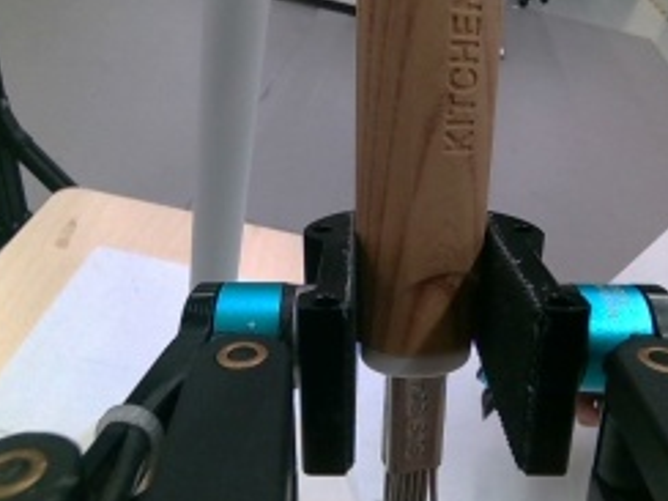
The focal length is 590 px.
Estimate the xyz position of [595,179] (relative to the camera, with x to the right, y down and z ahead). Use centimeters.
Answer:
(97.7, -26.6, 216.1)

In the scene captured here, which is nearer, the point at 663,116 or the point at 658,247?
the point at 658,247

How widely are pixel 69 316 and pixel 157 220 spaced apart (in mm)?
160

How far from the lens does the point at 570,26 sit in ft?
12.216

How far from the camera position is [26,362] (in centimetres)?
45.8

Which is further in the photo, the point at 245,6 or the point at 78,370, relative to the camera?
the point at 78,370

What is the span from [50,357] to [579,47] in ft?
11.752

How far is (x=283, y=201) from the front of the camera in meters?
1.706

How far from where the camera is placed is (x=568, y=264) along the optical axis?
172.1 centimetres

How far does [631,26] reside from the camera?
4.008 meters

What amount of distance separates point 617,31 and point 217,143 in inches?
170.54

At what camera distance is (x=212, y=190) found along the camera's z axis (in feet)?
0.692

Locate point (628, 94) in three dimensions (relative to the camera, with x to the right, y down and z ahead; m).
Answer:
(1.504, -0.797, 2.931)

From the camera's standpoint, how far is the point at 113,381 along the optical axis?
457 mm

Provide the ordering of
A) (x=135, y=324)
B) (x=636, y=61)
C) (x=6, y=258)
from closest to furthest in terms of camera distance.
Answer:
(x=135, y=324) < (x=6, y=258) < (x=636, y=61)

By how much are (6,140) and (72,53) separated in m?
1.157

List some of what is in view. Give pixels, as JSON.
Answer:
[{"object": "wooden handle", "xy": [417, 113]}]

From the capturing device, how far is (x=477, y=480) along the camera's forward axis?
44.7 centimetres
